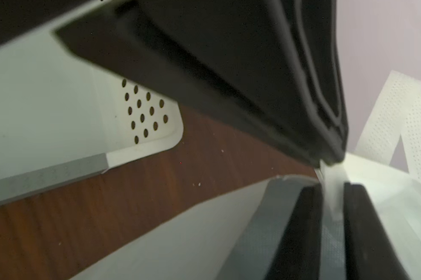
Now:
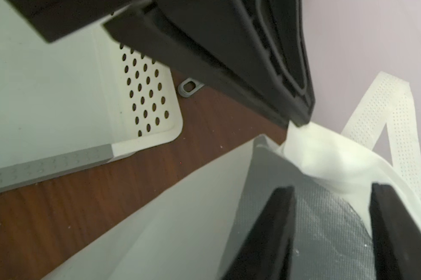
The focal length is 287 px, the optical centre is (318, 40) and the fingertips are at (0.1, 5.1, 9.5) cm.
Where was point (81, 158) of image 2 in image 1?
[72, 170]
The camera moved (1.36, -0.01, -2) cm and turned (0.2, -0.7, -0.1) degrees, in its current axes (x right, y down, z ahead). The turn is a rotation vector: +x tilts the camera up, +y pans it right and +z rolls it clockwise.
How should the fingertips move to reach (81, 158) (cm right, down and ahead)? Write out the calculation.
In image 1: (72, 170)
Lens distortion: small
Without the rotation = (72, 170) rotated by (-0.2, 0.7, 0.1) degrees = (77, 169)
Shift in y = 169 - 158 = 11 px
Pixels from centre = 169 - 40 = 129 px
Depth = (focal length * move down - pixels from centre * move ahead) / shift = (287 * (-0.01) - 129 * (-2)) / 11 = (-2.87 - (-258)) / 11 = 255.13 / 11 = 23.2 cm
Right of the camera ≈ -19.4 cm
Down from the camera ≈ 9.0 cm
From the fingertips = (right, down, depth) - fingertips = (-19.4, 9.0, 23.2) - (0.1, 5.1, 9.5) = (-19.5, 3.9, 13.7) cm
Between the fingers? no
